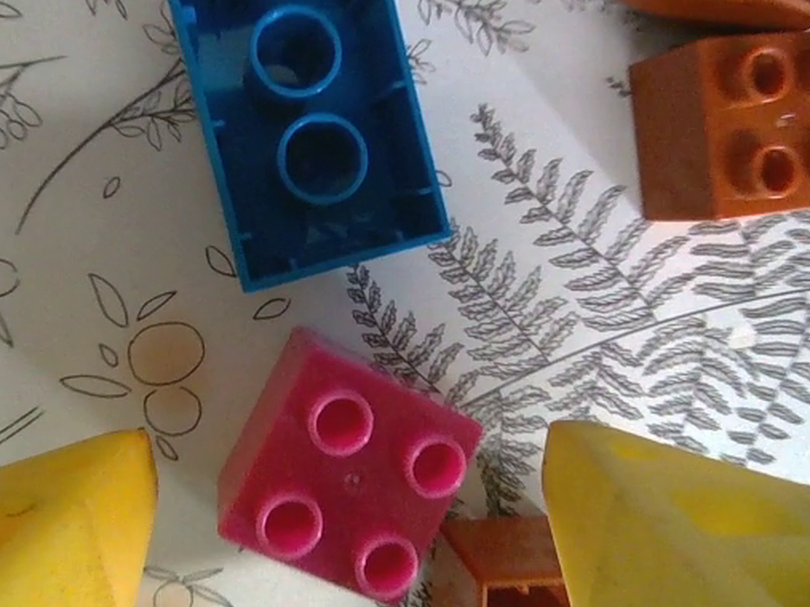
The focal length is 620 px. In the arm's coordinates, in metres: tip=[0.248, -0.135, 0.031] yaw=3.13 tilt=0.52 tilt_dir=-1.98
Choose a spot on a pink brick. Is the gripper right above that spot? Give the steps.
Pink brick: at (349, 484)
Going straight down, the gripper lands at: (349, 457)
Error right in the picture ≈ -0.001 m
Error up in the picture ≈ -0.004 m
Picture right, in the arm's axes = (cos(yaw), sin(yaw)) = (cos(3.13), sin(3.13)) = (-1.000, 0.012)
Picture up, in the arm's axes = (-sin(yaw), cos(yaw)) = (-0.012, -1.000)
Move = error right × picture right + error up × picture up = -0.001 × (-1.000, 0.012) + (-0.004) × (-0.012, -1.000) = (0.001, 0.004) m
Goal = tip + move = (0.248, -0.135) + (0.001, 0.004) = (0.249, -0.131) m
Distance to move = √(0.001² + 0.004²) = 0.004 m
Lined up (within 0.02 m)? 0.004 < 0.02, so yes
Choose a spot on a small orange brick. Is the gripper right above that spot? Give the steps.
Small orange brick: at (507, 572)
Going straight down, the gripper lands at: (349, 457)
Error right in the picture ≈ 0.025 m
Error up in the picture ≈ -0.021 m
Picture right, in the arm's axes = (cos(yaw), sin(yaw)) = (cos(3.13), sin(3.13)) = (-1.000, 0.012)
Picture up, in the arm's axes = (-sin(yaw), cos(yaw)) = (-0.012, -1.000)
Move = error right × picture right + error up × picture up = 0.025 × (-1.000, 0.012) + (-0.021) × (-0.012, -1.000) = (-0.025, 0.021) m
Goal = tip + move = (0.248, -0.135) + (-0.025, 0.021) = (0.223, -0.114) m
Distance to move = √((-0.025)² + 0.021²) = 0.033 m
Lined up (within 0.02 m)? 0.033 ≥ 0.02, so no
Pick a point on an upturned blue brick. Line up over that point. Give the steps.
Upturned blue brick: at (302, 101)
Going straight down, the gripper lands at: (349, 457)
Error right in the picture ≈ -0.007 m
Error up in the picture ≈ 0.053 m
Picture right, in the arm's axes = (cos(yaw), sin(yaw)) = (cos(3.13), sin(3.13)) = (-1.000, 0.012)
Picture up, in the arm's axes = (-sin(yaw), cos(yaw)) = (-0.012, -1.000)
Move = error right × picture right + error up × picture up = -0.007 × (-1.000, 0.012) + 0.053 × (-0.012, -1.000) = (0.006, -0.053) m
Goal = tip + move = (0.248, -0.135) + (0.006, -0.053) = (0.254, -0.188) m
Distance to move = √(0.006² + (-0.053)²) = 0.053 m
Lined up before the move (within 0.02 m)? 0.053 ≥ 0.02, so no
